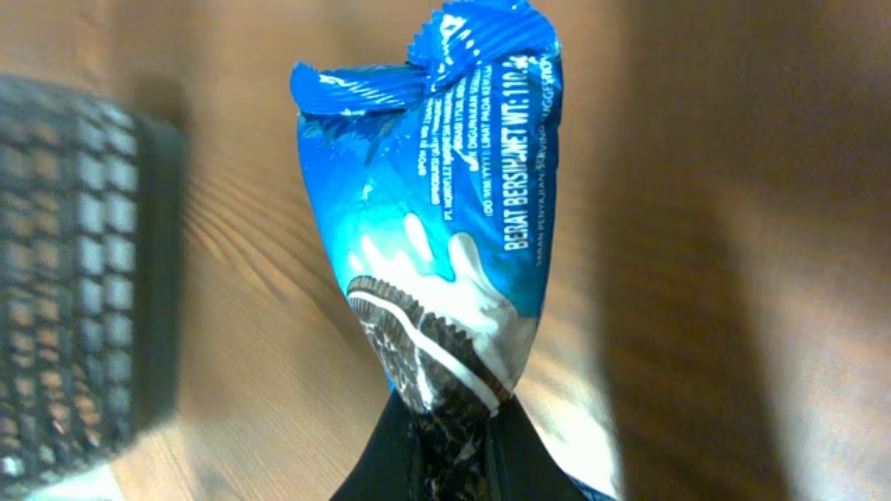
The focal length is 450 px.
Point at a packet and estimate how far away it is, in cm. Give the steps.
Location: (428, 132)
Edge pixels: (326, 249), (550, 249)
Apparent size = 550 - 326 = 224 px
Physical size ≈ 4.0 cm
Depth = focal length * physical size / apparent size = 450 * 4.0 / 224 = 8.0 cm
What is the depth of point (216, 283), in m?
0.372
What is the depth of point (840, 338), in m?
0.110
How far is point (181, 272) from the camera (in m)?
0.429
